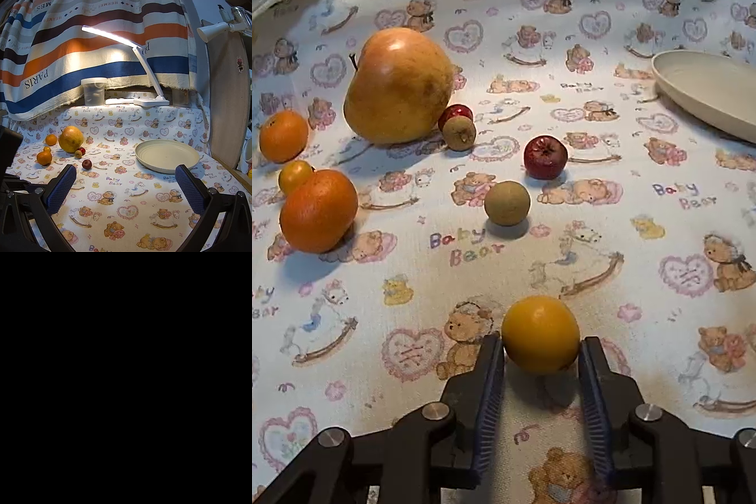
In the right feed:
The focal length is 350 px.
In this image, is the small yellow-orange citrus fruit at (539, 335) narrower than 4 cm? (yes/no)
Yes.
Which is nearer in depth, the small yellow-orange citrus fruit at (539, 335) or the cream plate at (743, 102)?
The small yellow-orange citrus fruit.
